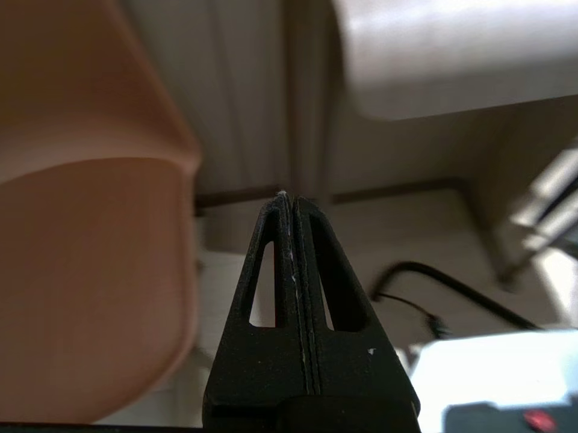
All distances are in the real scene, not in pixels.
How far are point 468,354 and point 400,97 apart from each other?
1.681 feet

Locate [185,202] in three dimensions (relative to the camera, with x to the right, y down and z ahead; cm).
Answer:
(-14.8, -1.9, 53.5)

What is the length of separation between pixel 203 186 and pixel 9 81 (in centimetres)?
58.5

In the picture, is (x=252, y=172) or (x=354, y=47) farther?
(x=252, y=172)

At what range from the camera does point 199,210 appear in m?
1.083

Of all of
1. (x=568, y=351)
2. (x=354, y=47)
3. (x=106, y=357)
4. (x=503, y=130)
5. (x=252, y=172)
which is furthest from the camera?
(x=252, y=172)

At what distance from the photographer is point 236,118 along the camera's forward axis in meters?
0.832

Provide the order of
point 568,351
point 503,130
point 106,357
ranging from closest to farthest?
point 106,357 → point 568,351 → point 503,130

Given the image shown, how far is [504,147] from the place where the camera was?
0.916 metres

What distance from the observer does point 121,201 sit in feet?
1.731

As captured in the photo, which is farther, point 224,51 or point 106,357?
point 224,51

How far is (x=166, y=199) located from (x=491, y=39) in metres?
0.414

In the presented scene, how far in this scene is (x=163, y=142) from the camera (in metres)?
0.587

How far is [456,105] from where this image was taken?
0.964ft

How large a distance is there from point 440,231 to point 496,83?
0.807 metres

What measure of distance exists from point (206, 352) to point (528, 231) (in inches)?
31.84

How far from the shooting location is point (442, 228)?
1041 millimetres

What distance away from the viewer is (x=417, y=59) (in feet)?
0.838

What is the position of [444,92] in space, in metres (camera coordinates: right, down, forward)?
(0.105, -0.085, 0.279)

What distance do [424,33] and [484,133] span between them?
771mm

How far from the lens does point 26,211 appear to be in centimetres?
52.5

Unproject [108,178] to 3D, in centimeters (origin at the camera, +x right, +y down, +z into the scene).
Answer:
(-26.6, -5.5, 54.7)

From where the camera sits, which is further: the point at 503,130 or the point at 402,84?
the point at 503,130
